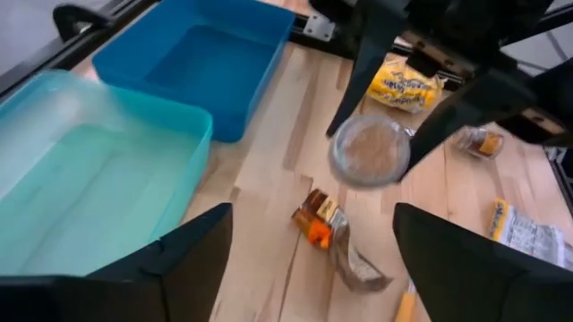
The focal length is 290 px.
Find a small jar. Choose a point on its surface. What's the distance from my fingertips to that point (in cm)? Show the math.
Where the fingertips would meet: at (316, 214), depth ≈ 11.0 cm
Small jar: at (369, 152), depth ≈ 13.8 cm
Ahead = object depth - fingertip depth = 13.8 - 11.0 = 2.8 cm
Right of the fingertips ≈ 2.8 cm
Down from the fingertips ≈ -2.4 cm
Distance = sqrt(ahead^2 + right^2 + down^2) = sqrt(2.8^2 + 2.8^2 + (-2.4)^2) = 4.6 cm
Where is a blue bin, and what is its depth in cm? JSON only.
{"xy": [195, 55], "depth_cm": 46.3}
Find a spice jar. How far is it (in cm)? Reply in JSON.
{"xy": [478, 139], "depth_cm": 42.0}
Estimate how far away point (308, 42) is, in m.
0.527
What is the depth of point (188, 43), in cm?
47.6
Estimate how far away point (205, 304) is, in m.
0.081
